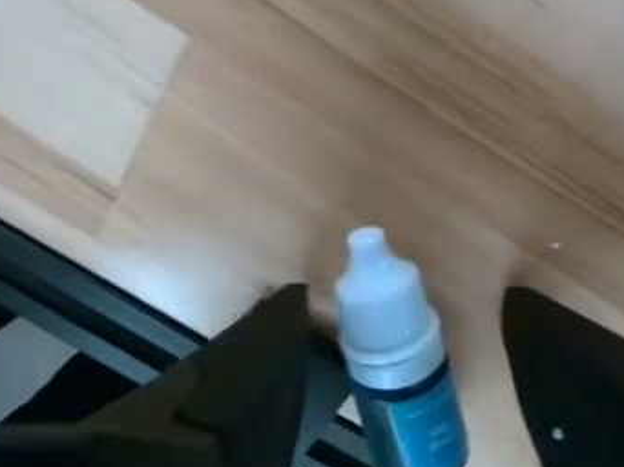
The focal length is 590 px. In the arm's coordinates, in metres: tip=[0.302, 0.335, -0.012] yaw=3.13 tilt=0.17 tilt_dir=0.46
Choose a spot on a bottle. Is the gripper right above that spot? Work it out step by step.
Bottle: pixel (398, 380)
Spot straight below the gripper: (411, 310)
Gap right in the image ≈ 0.000 m
Gap up in the image ≈ 0.000 m
Image right, in the arm's axes = (cos(yaw), sin(yaw)) = (cos(3.13), sin(3.13)) = (-1.000, 0.012)
Image up, in the arm's axes = (-sin(yaw), cos(yaw)) = (-0.012, -1.000)
Move = gap right × image right + gap up × image up = 0.000 × (-1.000, 0.012) + 0.000 × (-0.012, -1.000) = (0.000, 0.000) m
New position = tip + move = (0.302, 0.335) + (0.000, 0.000) = (0.302, 0.335) m
Length of the move = √(0.000² + 0.000²) = 0.000 m
Lined up (within 0.02 m)? 0.000 < 0.02, so yes
